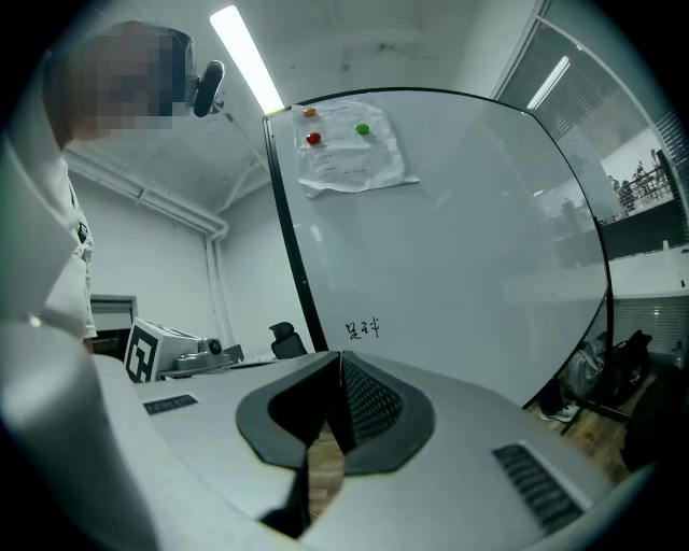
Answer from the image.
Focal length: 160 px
Locate a paper sheet with one point.
[350, 145]
distance from camera to the point at [221, 224]? Roughly is fine. Say it as you would aloud.
Two hundred ten centimetres.
Please report the distance between the lens and the whiteboard at [463, 238]. Roughly is fine. Say it as you would aloud.
Twenty-four centimetres.
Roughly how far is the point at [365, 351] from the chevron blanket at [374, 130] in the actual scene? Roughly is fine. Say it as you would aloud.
Not in view.
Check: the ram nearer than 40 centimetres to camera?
No ram in view.
